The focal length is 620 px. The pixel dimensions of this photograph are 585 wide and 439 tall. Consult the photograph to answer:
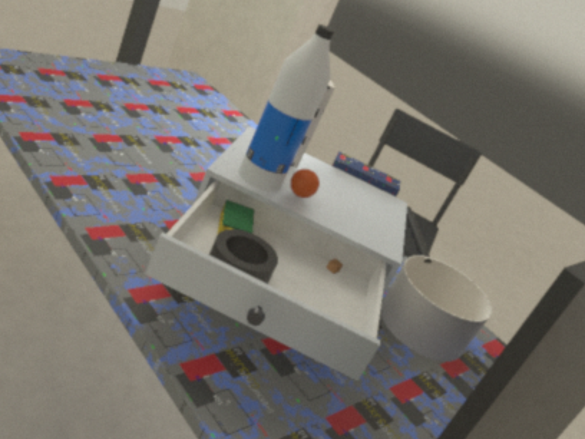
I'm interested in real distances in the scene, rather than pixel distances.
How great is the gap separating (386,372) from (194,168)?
0.690 m

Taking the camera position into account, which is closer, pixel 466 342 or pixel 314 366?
pixel 314 366

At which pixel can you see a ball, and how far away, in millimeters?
(304,182), 1146 millimeters

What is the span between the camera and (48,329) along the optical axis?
2009 millimetres

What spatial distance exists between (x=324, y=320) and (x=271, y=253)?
18.4cm

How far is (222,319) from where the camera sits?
109.9 cm

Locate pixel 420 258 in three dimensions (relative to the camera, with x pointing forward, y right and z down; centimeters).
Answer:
(136.3, 28.1, 8.6)

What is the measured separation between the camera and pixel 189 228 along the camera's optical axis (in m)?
1.088

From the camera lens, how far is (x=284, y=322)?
0.929m

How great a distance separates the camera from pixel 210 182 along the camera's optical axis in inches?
45.68

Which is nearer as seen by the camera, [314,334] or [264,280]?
[314,334]

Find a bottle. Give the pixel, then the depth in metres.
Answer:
(288, 114), 1.069 metres

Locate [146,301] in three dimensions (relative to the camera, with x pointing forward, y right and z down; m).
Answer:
(1.054, -0.248, 0.140)

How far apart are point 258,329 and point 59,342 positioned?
4.176ft

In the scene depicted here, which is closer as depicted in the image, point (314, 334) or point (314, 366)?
point (314, 334)

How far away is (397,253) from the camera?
1.151m

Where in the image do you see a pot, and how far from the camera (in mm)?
[423,316], 1226 mm

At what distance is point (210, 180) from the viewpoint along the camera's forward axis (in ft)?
3.755

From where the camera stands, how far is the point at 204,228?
1119 mm

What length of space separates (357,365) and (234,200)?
41.8cm
